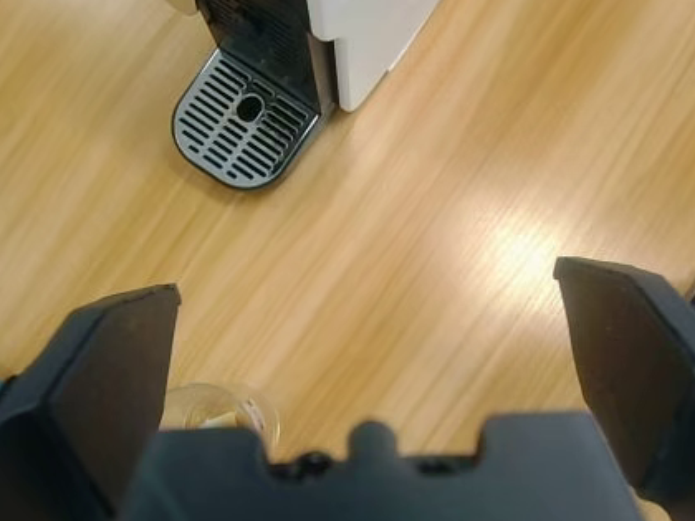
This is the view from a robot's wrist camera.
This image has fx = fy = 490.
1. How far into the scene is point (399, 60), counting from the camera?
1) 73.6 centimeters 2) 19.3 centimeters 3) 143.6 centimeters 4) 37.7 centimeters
4
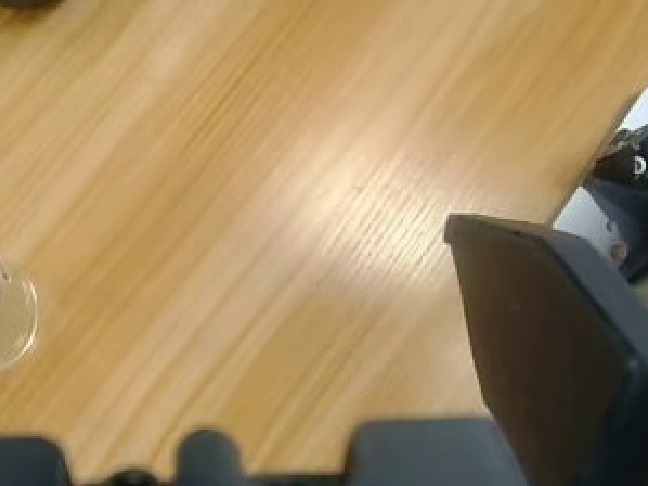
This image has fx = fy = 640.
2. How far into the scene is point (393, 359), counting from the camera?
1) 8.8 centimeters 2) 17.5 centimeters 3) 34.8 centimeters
3
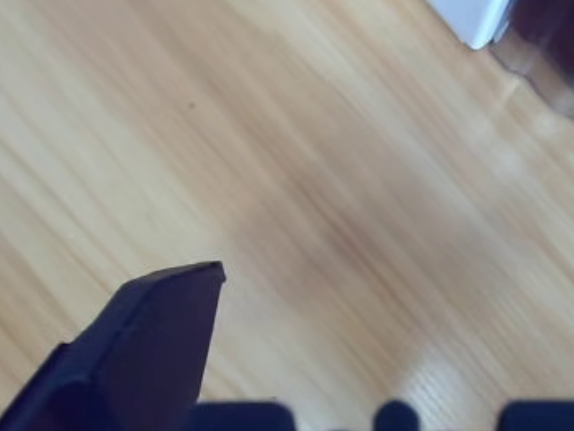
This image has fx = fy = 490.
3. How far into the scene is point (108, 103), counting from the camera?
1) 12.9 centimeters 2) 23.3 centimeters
2
